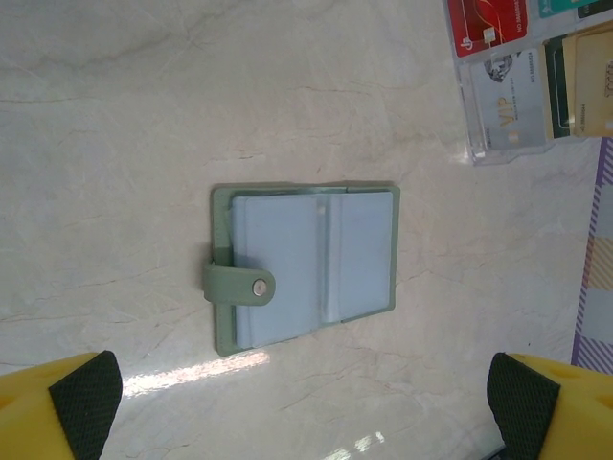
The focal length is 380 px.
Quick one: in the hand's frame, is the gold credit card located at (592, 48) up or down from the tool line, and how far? In gripper coordinates, the vertical correction needed to align with the gold credit card located at (592, 48) is 7 cm up.
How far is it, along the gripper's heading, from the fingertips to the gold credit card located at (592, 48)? Roughly 28 cm.
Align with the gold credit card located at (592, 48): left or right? It's right for the gold credit card located at (592, 48).
